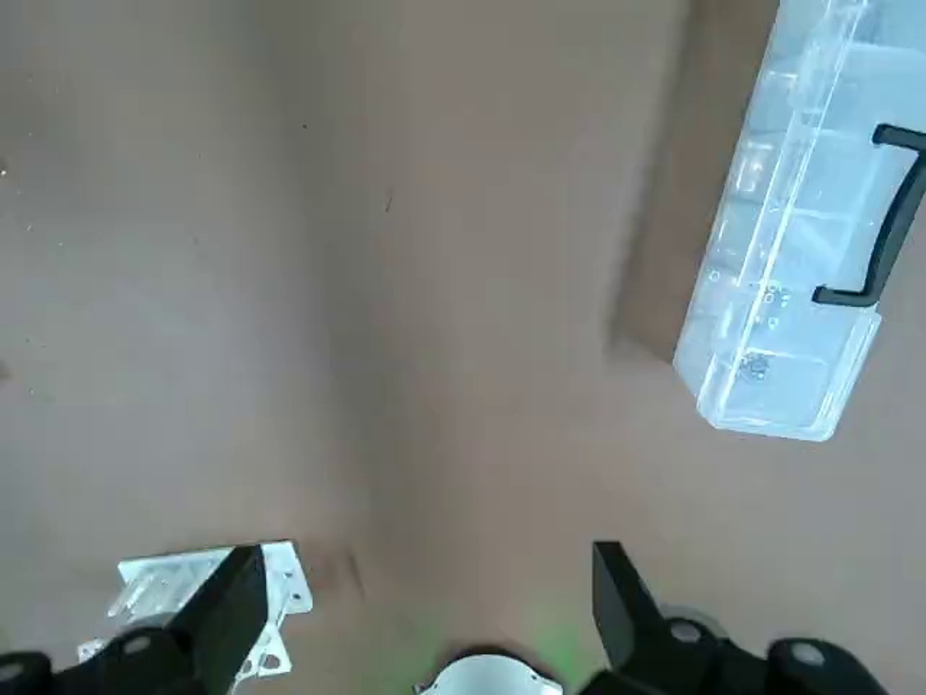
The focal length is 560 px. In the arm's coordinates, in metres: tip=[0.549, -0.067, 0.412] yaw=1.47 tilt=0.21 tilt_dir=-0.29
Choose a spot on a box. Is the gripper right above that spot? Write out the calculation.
Box: at (790, 232)
Going straight down, the gripper lands at: (473, 273)
Offset right in the picture: about 0.249 m
Offset up in the picture: about 0.047 m
Picture right, in the arm's axes = (cos(yaw), sin(yaw)) = (cos(1.47), sin(1.47)) = (0.101, 0.995)
Picture up, in the arm's axes = (-sin(yaw), cos(yaw)) = (-0.995, 0.101)
Move = offset right * picture right + offset up * picture up = 0.249 * (0.101, 0.995) + 0.047 * (-0.995, 0.101) = (-0.022, 0.253) m
Goal = tip + move = (0.549, -0.067) + (-0.022, 0.253) = (0.527, 0.186) m
Length of the move = sqrt((-0.022)^2 + 0.253^2) = 0.254 m
Lined up (within 0.02 m)? 0.254 >= 0.02, so no
